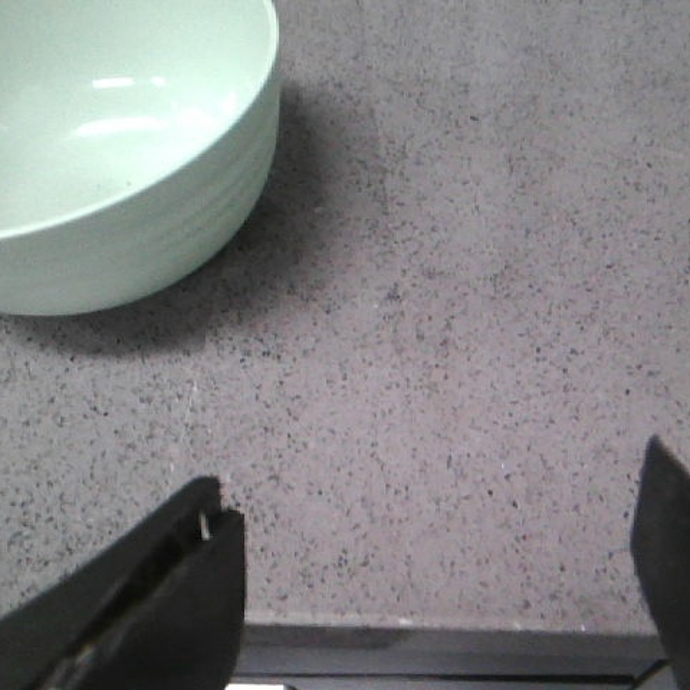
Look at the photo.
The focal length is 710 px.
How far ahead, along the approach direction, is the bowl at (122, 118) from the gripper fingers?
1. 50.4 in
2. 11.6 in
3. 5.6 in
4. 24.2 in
2. 11.6 in
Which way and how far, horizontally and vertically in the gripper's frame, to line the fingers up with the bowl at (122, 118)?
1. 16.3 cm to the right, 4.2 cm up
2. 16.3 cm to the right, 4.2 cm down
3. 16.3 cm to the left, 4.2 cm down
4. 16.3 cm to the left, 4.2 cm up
4. 16.3 cm to the left, 4.2 cm up
